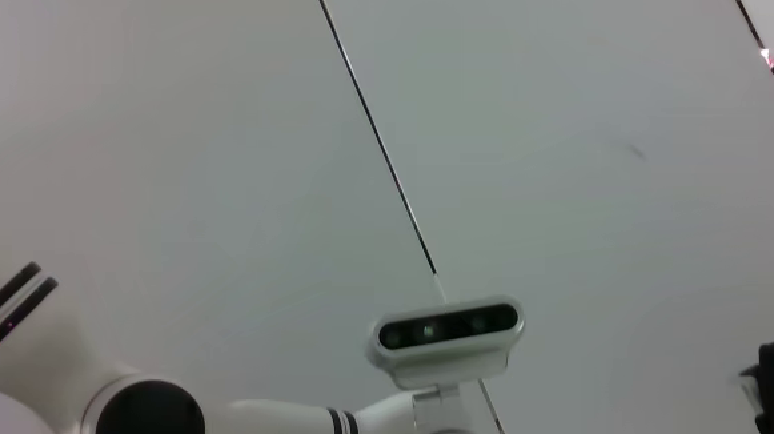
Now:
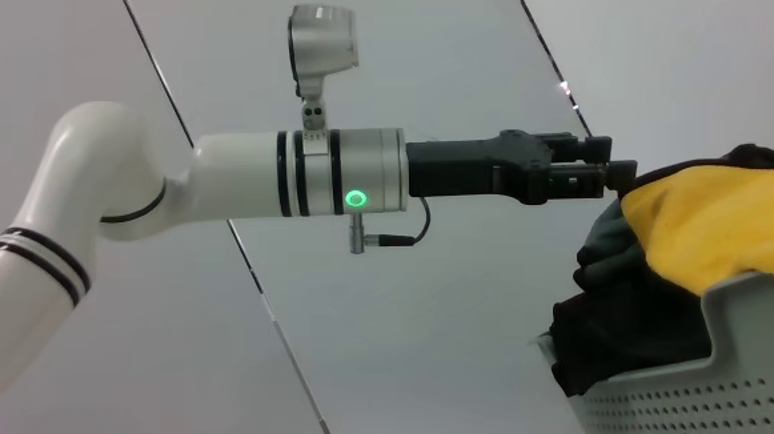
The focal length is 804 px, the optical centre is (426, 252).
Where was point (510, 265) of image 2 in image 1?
[710, 282]
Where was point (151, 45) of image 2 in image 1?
[348, 57]
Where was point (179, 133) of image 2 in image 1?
[372, 143]
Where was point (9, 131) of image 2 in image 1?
[221, 143]
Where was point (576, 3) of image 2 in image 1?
out of view
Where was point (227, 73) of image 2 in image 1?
[418, 82]
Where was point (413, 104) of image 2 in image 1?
[607, 108]
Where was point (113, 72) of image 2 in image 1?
[313, 84]
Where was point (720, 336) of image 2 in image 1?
out of view
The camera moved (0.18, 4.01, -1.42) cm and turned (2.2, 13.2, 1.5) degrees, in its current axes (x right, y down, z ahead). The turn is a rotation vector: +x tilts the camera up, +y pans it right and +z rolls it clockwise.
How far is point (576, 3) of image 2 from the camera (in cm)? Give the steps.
In image 1: out of view, so can't triangulate
Estimated depth ~ 82.3 cm
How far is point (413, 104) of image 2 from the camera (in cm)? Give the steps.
In image 1: (607, 108)
Lens distortion: small
Without the rotation = (607, 108) rotated by (-2.2, -13.2, -1.5) degrees = (415, 141)
Shift in y = 141 - 104 = 37 px
Pixels from centre = 141 - 252 = -111 px
Depth = (focal length * move down - pixels from centre * move ahead) / shift = (804 * 4.01 - (-111) * (-1.42)) / 37 = (3224.04 - 157.62) / 37 = 3066.42 / 37 = 82.9 cm
